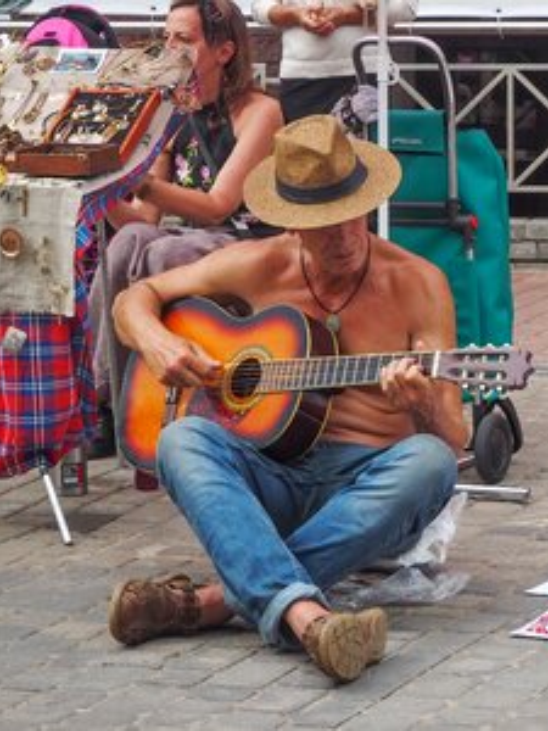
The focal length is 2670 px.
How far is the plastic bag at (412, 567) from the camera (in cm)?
666.0
